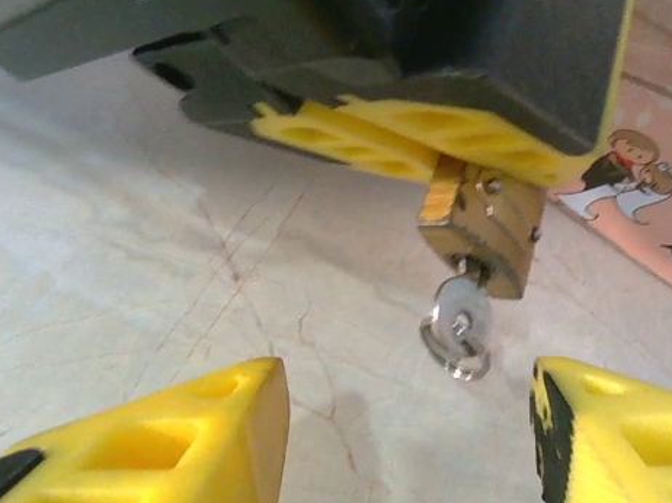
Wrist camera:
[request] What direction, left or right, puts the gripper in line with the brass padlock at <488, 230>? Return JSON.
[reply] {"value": "right"}
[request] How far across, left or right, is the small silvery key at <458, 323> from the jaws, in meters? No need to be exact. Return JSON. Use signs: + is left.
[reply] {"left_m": -0.01}
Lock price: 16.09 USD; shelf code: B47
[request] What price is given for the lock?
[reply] The lock's price is given as 16.09 USD.
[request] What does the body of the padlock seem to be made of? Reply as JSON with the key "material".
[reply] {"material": "brass"}
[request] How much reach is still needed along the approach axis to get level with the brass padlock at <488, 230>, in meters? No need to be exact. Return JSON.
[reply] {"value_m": 0.02}
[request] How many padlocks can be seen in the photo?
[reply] Just one
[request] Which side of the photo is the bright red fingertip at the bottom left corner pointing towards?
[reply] The fingertip at the bottom left is yellow, not red, and it points towards the right.
